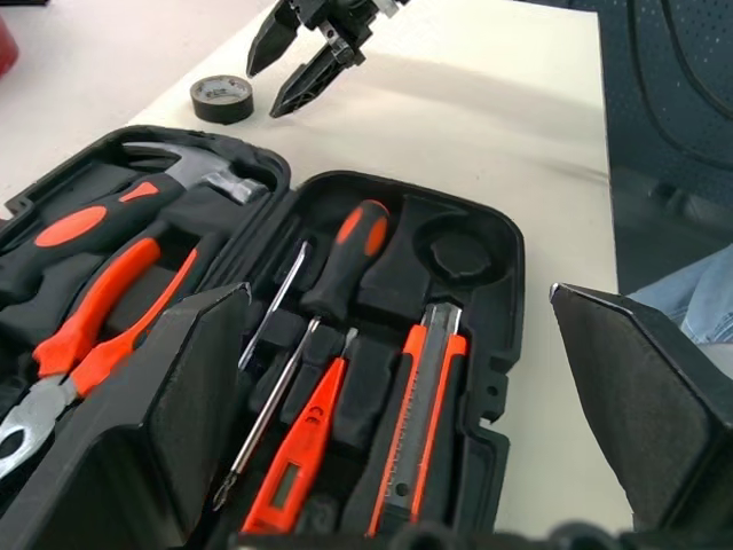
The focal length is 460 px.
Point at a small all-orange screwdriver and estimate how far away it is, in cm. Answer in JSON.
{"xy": [299, 445], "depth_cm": 17.9}
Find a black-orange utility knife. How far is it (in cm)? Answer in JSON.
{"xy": [419, 390], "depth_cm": 19.4}
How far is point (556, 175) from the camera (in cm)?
33.6
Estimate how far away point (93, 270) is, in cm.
22.9
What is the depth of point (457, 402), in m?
0.195
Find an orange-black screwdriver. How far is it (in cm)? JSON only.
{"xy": [343, 258], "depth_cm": 24.0}
